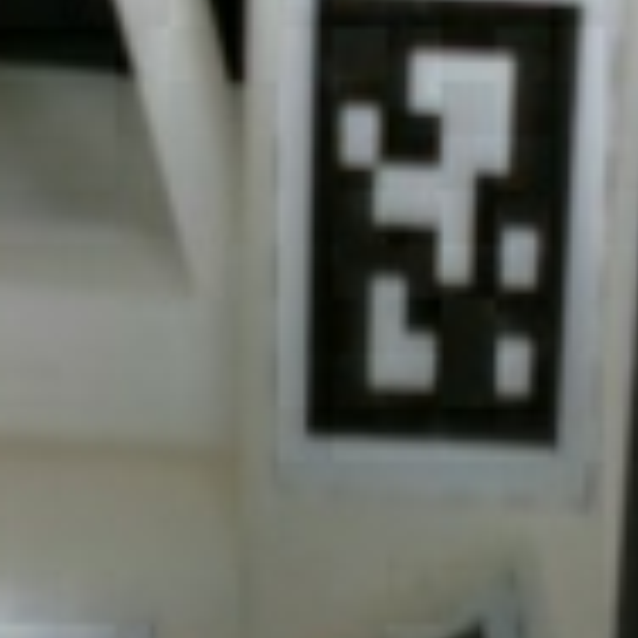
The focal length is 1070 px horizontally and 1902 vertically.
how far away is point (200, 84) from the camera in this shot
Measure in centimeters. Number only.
9.1
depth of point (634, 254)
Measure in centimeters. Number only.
8.5
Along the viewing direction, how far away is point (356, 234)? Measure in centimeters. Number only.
8.5
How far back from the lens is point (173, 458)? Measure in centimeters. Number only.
9.6
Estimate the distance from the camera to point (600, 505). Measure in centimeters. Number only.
8.8
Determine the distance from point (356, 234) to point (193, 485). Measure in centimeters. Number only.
2.1
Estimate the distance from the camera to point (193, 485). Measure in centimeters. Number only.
9.5
